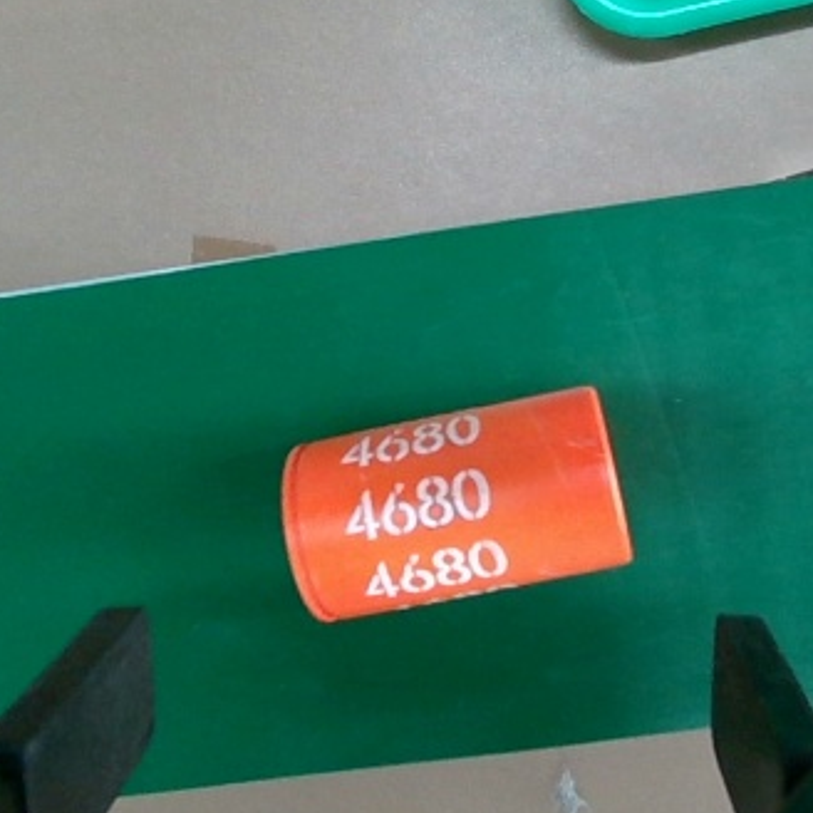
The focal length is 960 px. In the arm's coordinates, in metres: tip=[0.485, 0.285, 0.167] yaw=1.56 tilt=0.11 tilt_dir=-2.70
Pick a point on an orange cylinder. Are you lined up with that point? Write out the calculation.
Orange cylinder: at (462, 504)
Spot straight below the gripper: (458, 580)
Error right in the picture: about 0.001 m
Error up in the picture: about 0.016 m
Picture right, in the arm's axes = (cos(yaw), sin(yaw)) = (cos(1.56), sin(1.56)) = (0.011, 1.000)
Picture up, in the arm's axes = (-sin(yaw), cos(yaw)) = (-1.000, 0.011)
Move = error right * picture right + error up * picture up = 0.001 * (0.011, 1.000) + 0.016 * (-1.000, 0.011) = (-0.016, 0.001) m
Target = tip + move = (0.485, 0.285) + (-0.016, 0.001) = (0.469, 0.286) m
Length of the move = sqrt((-0.016)^2 + 0.001^2) = 0.016 m
Lined up (within 0.02 m)? 0.016 < 0.02, so yes
